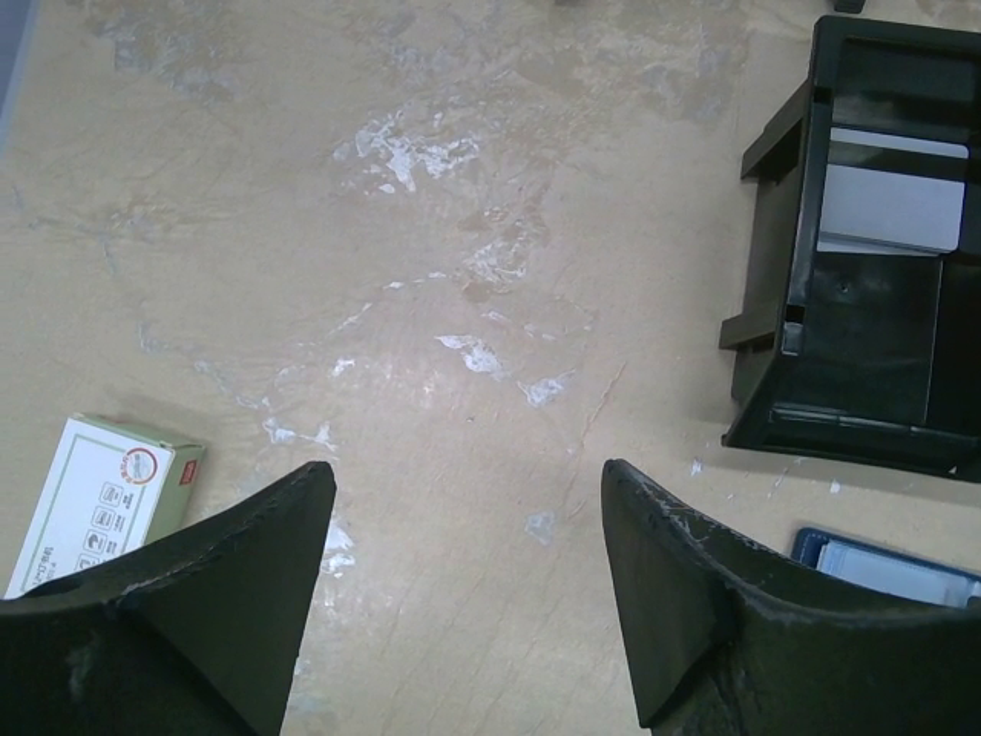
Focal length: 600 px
To put the small red-and-white box at 109,500 dead centre, is aiming the camera a bit more to the right the correct fix?
No.
Would cropping away the right half of the photo leave the part of the tray at 796,307 in it?
No.
